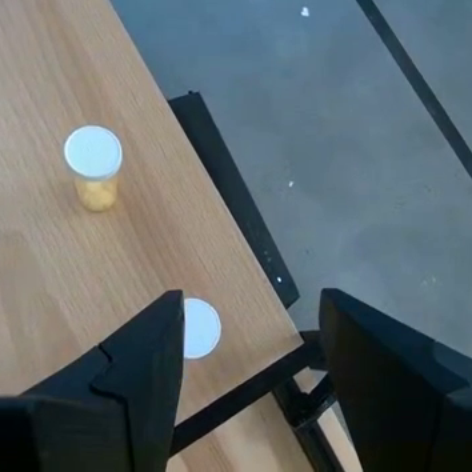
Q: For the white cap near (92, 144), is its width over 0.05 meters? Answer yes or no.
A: no
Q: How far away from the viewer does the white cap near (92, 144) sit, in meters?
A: Estimated at 0.204 meters.
